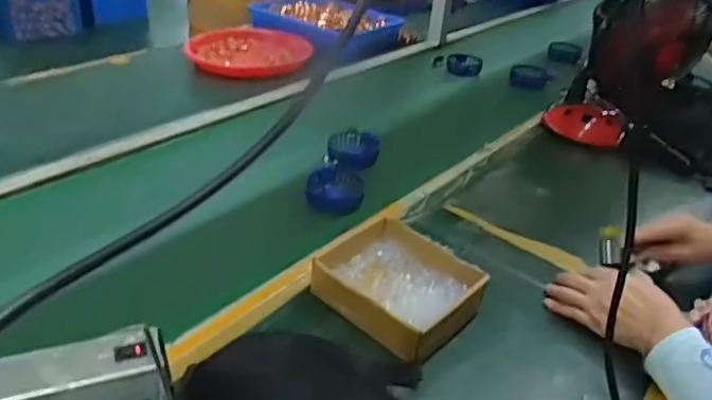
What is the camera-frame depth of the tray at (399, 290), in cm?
68.5
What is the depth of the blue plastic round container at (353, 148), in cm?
98.0
